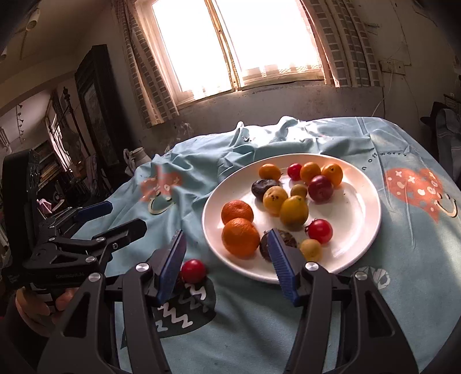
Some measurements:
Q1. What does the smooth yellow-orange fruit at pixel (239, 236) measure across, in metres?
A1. 0.039 m

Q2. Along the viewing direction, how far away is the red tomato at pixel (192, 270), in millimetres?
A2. 190 mm

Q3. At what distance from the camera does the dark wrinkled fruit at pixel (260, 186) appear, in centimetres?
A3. 28.1 cm

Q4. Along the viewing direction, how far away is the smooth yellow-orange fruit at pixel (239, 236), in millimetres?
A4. 186 mm

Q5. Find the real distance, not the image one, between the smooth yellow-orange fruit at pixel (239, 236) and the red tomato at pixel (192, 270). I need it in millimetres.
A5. 70 mm

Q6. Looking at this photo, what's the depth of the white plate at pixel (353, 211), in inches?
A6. 7.9 in

